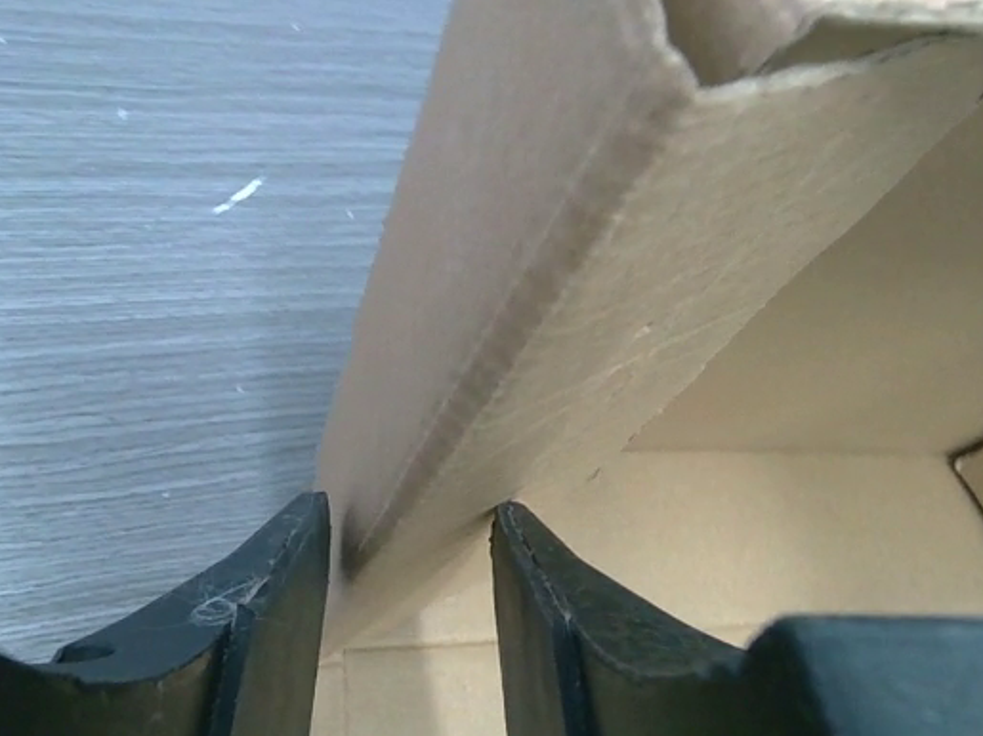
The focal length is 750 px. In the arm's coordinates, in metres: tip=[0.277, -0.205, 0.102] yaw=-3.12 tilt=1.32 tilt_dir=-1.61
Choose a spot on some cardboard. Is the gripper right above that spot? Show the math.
Cardboard: at (648, 143)
Going straight down, the gripper lands at: (402, 509)
Offset right in the picture ≈ -0.001 m
Offset up in the picture ≈ 0.001 m
Picture right, in the arm's axes = (cos(yaw), sin(yaw)) = (cos(-3.12), sin(-3.12)) = (-1.000, -0.022)
Picture up, in the arm's axes = (-sin(yaw), cos(yaw)) = (0.022, -1.000)
Move = offset right × picture right + offset up × picture up = -0.001 × (-1.000, -0.022) + 0.001 × (0.022, -1.000) = (0.001, -0.001) m
New position = tip + move = (0.277, -0.205) + (0.001, -0.001) = (0.278, -0.206) m
Length of the move = √(0.001² + (-0.001)²) = 0.001 m
Lined up (within 0.02 m)? 0.001 < 0.02, so yes
